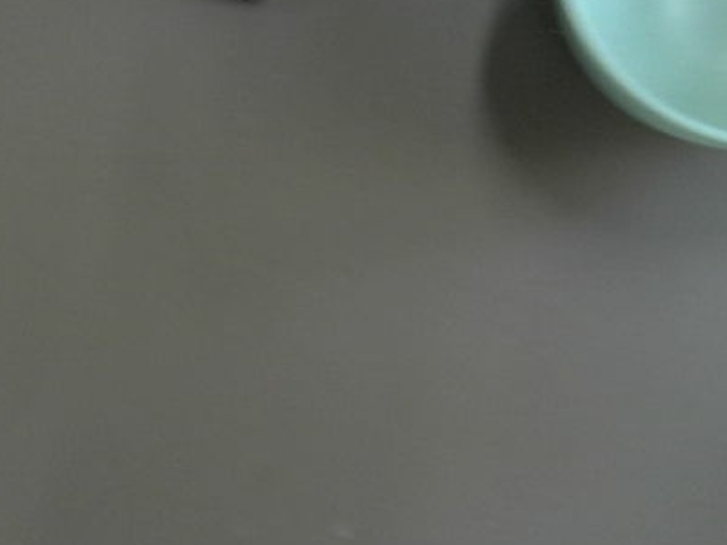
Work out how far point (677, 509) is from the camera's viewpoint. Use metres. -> 0.300
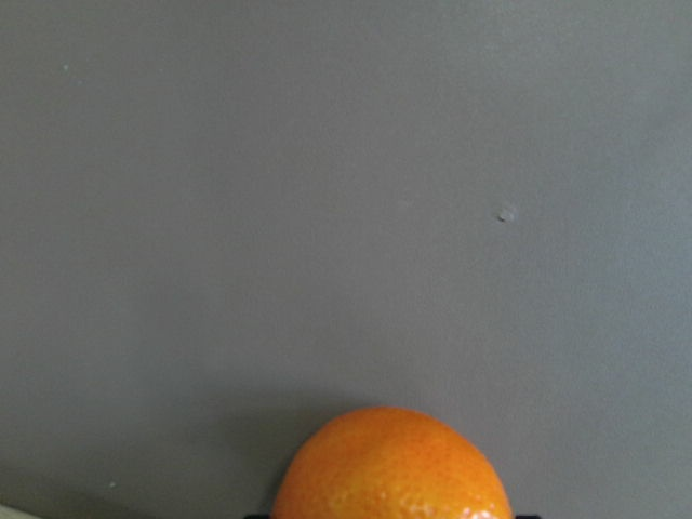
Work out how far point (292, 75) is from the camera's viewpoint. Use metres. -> 0.173
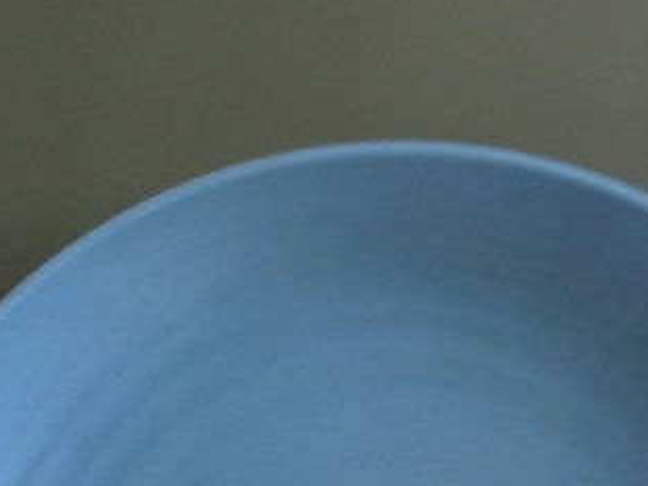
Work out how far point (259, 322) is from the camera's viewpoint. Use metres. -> 0.207
